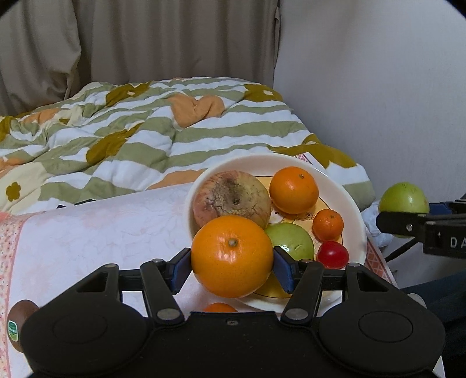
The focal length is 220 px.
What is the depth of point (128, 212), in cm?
24.2
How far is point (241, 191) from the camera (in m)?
0.189
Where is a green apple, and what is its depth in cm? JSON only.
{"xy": [290, 236], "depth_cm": 17.7}
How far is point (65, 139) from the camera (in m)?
0.589
